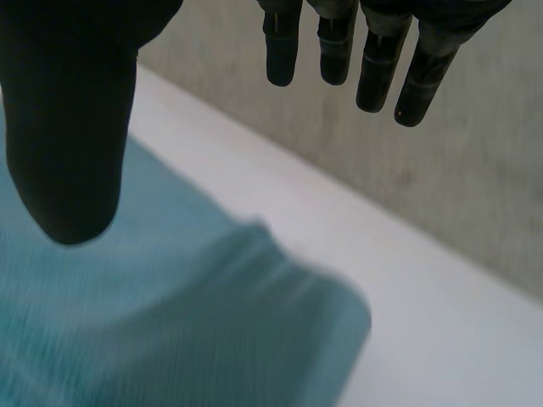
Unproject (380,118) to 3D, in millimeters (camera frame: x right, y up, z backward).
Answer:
(200, 148, -596)

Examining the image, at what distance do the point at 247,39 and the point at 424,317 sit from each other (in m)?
0.598

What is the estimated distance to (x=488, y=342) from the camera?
43.9 cm

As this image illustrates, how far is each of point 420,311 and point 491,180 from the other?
0.845ft

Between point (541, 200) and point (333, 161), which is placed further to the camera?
point (333, 161)

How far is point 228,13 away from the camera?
68.9cm

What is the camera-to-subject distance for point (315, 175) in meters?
0.641

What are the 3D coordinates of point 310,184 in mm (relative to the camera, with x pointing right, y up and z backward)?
(77, 30, -608)

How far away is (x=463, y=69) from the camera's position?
0.522 metres

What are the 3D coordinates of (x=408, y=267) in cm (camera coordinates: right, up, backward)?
(21.5, -10.2, -51.1)

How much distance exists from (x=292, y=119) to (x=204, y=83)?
23.1 centimetres

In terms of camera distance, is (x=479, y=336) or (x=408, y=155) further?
(x=408, y=155)

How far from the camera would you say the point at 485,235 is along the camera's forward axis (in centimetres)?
55.9

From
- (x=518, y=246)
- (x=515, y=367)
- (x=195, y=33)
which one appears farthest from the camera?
(x=195, y=33)

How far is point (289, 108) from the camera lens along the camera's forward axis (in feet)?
2.207

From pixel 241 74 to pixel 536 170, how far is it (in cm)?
55.5

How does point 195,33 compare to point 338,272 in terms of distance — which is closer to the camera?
point 338,272

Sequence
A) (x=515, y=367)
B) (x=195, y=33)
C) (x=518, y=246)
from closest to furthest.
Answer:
1. (x=515, y=367)
2. (x=518, y=246)
3. (x=195, y=33)

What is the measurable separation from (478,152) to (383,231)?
7.83 inches

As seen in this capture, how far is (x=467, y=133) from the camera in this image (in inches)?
21.23

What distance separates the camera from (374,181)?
62.6 cm

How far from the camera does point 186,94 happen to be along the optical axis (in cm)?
75.9

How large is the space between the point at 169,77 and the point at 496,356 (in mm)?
813
